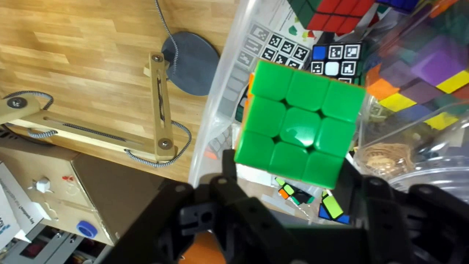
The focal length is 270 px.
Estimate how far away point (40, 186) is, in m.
1.311
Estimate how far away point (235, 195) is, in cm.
11.1
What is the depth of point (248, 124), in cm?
14.7
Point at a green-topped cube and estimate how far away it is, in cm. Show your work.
Position in the image: (297, 132)
Edge pixels: (247, 111), (351, 139)
Apparent span = √((351 − 247)² + (139 − 111)²) = 108 px
Physical span ≈ 5.8 cm
Depth = focal length × physical span ÷ apparent span = 270 × 5.8 ÷ 108 = 14.5 cm
